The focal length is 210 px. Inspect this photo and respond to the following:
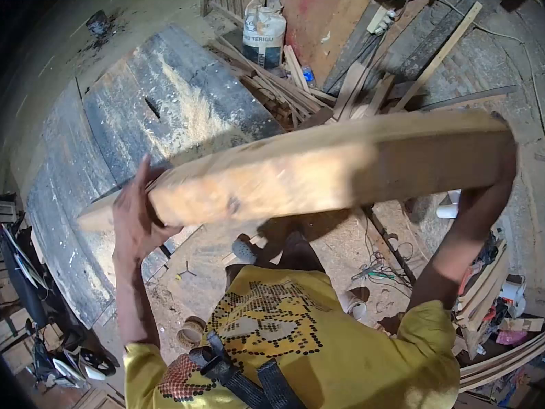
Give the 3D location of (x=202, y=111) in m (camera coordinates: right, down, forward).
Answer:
(-0.239, -0.313, 0.637)

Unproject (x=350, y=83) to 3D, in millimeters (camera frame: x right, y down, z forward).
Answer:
(473, -752, 1092)

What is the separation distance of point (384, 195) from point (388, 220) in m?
1.56

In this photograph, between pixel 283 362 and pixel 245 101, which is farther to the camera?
pixel 245 101

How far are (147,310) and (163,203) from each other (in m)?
0.22

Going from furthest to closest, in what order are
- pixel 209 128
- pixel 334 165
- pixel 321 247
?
pixel 321 247 → pixel 209 128 → pixel 334 165

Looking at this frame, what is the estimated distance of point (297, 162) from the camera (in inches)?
7.29

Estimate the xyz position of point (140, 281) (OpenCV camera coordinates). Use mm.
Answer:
(-238, 138, 305)

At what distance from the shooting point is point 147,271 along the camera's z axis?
2.049 ft

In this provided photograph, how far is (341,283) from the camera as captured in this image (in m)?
1.47

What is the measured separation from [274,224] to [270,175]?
4.032 feet

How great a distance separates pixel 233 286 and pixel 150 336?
24.2 centimetres

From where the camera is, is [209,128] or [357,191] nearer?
[357,191]

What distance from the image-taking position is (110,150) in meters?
0.61

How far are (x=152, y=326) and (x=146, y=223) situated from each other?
222mm

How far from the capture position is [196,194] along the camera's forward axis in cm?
24.2

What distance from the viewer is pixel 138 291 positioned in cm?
29.5

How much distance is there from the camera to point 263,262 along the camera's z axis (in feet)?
4.82

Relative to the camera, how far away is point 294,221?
56.69 inches

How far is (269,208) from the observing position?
0.23 m

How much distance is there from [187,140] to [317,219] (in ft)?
3.54

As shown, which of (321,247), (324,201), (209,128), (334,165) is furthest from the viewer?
(321,247)
